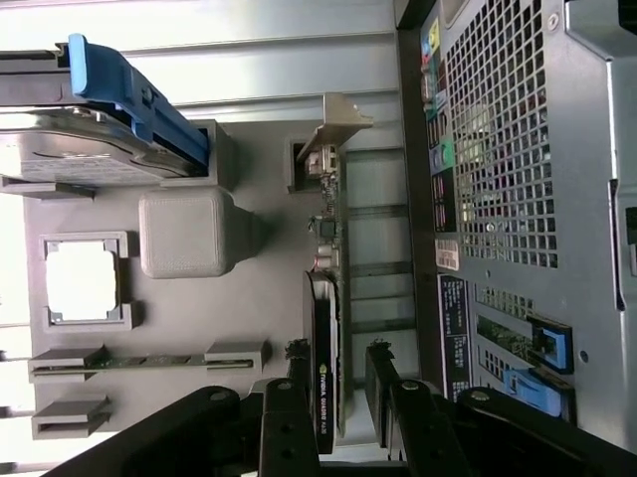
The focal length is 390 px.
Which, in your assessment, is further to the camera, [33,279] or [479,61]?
[33,279]

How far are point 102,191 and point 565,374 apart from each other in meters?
0.273

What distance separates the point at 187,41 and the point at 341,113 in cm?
18.0

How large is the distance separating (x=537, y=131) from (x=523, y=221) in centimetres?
3.4

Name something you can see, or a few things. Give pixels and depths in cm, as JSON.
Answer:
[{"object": "silver end bracket", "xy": [333, 124], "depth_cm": 14.6}]

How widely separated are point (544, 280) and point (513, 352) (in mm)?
56

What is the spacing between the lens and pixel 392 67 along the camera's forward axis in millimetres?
265

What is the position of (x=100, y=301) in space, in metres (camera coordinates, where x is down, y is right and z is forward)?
(0.037, -0.138, 0.247)

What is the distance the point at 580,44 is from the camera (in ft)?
0.363

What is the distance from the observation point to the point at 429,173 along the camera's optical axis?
0.253m

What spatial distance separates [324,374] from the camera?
191 millimetres

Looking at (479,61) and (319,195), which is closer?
(479,61)

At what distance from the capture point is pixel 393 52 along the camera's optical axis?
0.265 meters

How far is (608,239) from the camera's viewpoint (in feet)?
0.348

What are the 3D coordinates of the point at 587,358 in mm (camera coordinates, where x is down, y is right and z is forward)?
(36, 84, 121)

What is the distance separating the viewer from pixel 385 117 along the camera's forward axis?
266 mm

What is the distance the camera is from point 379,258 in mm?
270

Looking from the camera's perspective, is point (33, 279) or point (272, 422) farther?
point (33, 279)
